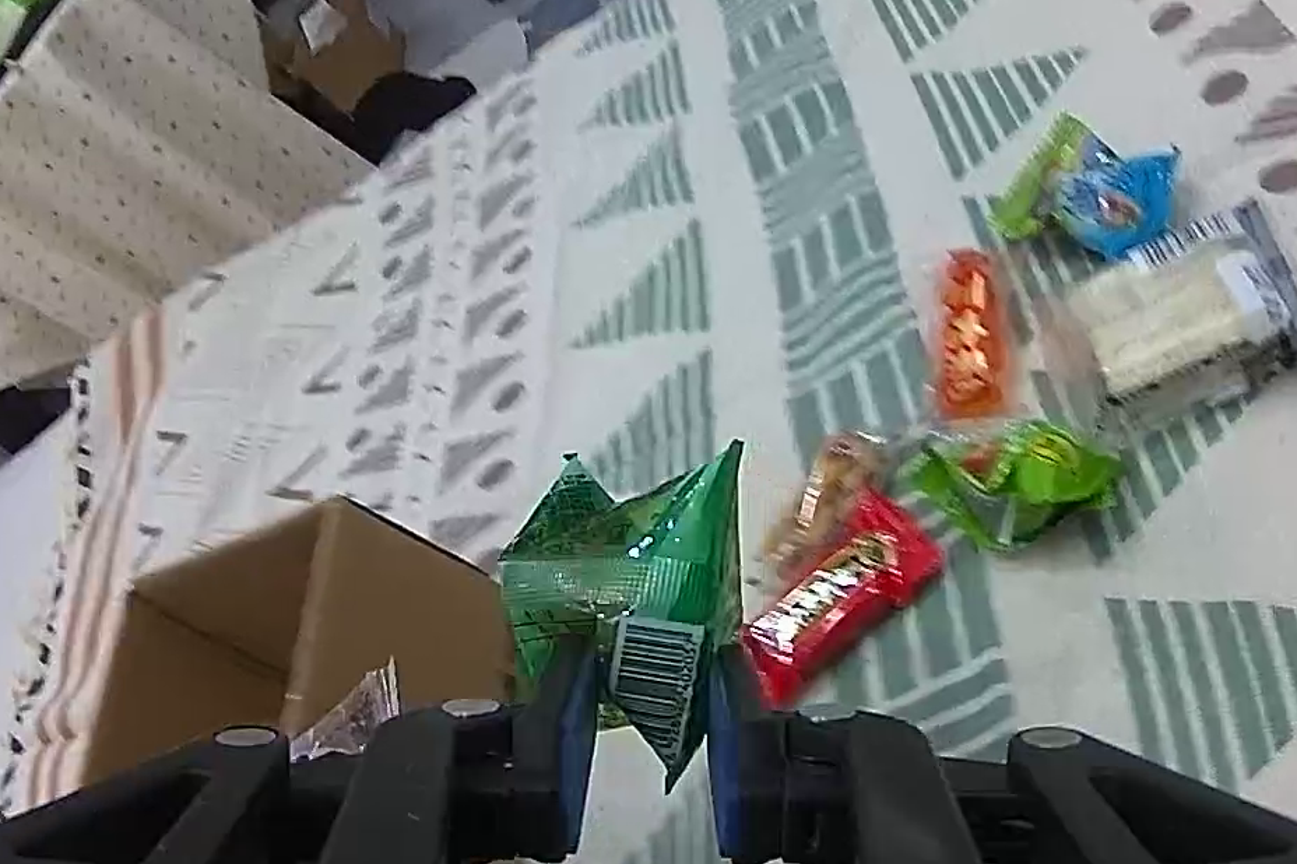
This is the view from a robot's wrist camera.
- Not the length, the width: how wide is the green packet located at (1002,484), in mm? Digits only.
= 32
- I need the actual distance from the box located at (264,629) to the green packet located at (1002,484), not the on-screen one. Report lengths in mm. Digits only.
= 292
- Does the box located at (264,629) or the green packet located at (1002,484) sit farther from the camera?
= box
